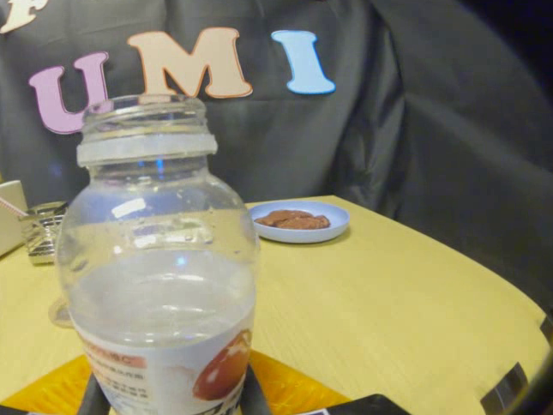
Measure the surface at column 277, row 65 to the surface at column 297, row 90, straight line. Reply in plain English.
10.9 centimeters or so.
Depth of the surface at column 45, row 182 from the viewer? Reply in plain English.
It's 67.1 centimeters away.
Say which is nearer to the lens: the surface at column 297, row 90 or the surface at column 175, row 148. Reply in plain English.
Going with the surface at column 175, row 148.
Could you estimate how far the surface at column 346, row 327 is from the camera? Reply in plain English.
The surface at column 346, row 327 sits about 22.6 centimeters away.
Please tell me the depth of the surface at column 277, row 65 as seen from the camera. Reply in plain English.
About 77.6 centimeters.
